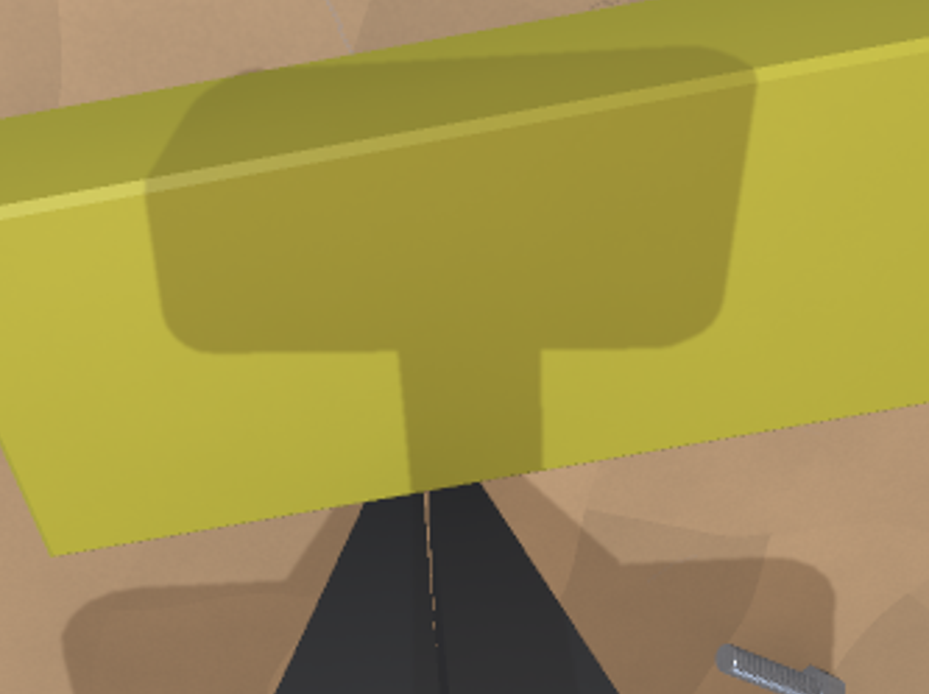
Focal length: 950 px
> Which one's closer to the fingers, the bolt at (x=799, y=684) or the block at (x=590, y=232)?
The block.
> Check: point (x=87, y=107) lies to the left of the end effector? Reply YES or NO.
YES.
